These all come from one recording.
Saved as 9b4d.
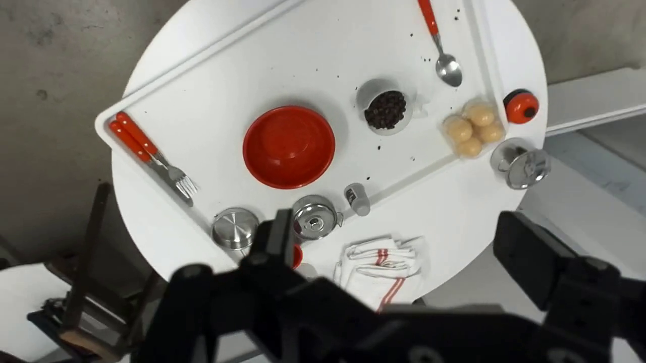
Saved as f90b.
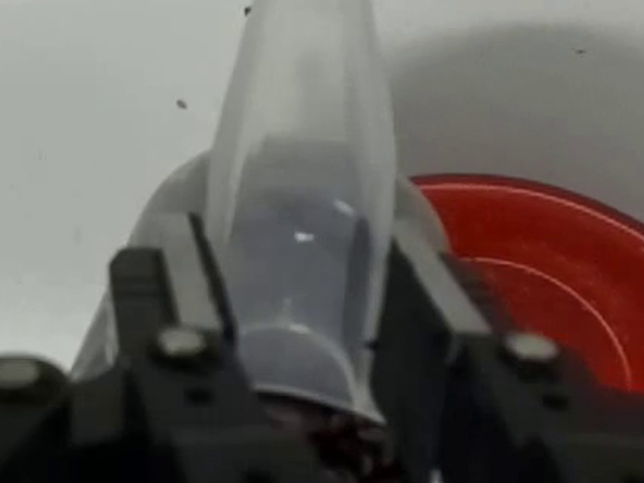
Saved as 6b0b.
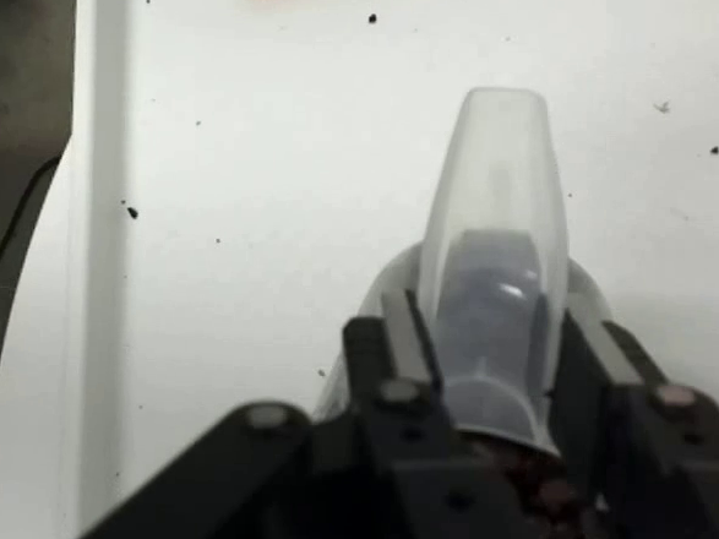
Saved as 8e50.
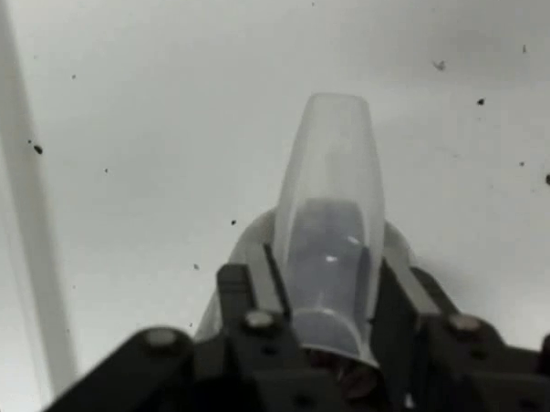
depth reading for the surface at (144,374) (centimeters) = 10.9
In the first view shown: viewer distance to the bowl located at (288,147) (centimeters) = 70.1
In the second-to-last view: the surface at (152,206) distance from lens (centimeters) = 46.0
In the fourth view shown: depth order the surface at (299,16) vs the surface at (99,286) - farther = surface at (99,286)
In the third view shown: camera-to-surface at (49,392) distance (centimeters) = 46.3
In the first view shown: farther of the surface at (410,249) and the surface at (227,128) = surface at (410,249)
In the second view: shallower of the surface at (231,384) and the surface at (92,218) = surface at (231,384)
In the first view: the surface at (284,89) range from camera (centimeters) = 64.7
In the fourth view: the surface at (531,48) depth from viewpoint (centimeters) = 35.4
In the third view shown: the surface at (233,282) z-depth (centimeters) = 43.7
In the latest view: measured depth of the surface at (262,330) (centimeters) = 12.6
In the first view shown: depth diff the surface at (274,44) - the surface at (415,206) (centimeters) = -24.9
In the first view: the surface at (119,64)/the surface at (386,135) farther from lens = surface at (119,64)
